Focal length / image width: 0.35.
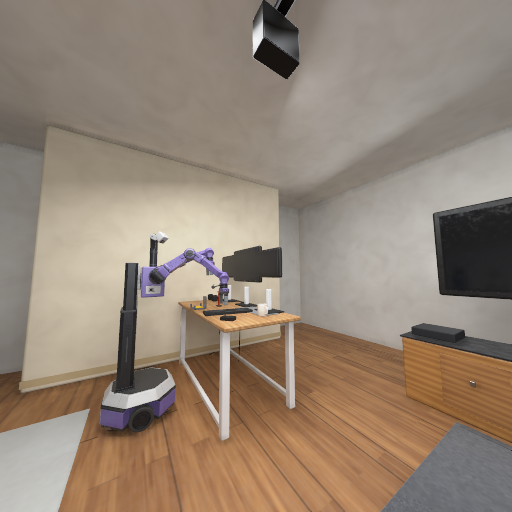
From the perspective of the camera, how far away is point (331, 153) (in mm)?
2649

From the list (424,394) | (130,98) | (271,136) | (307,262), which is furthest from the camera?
(307,262)

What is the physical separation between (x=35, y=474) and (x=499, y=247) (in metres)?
3.33

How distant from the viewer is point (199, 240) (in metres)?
2.86

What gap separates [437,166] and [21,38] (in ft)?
13.87

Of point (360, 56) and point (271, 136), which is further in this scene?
point (271, 136)

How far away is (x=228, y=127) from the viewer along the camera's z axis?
7.137 ft

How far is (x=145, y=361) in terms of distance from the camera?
240.1cm

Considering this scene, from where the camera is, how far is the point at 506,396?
133.1 cm

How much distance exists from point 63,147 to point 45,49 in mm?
994

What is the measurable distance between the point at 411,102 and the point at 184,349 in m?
3.56

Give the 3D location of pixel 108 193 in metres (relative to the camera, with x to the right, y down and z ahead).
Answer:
(-1.724, -0.731, 2.343)

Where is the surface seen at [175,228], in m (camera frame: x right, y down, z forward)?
(-1.086, -0.371, 2.704)

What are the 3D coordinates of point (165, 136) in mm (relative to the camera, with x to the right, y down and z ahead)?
(-1045, -1380, 2314)

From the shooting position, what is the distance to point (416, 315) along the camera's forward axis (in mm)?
2797

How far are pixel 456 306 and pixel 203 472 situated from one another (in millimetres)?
3118

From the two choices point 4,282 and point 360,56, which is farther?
point 4,282

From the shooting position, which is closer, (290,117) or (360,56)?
(360,56)

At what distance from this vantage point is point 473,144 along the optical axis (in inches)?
94.43

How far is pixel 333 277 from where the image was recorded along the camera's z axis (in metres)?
3.98

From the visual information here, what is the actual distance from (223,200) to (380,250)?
2639 mm

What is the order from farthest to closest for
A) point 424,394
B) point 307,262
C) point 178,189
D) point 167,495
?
point 307,262, point 178,189, point 424,394, point 167,495

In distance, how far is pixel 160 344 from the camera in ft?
8.20
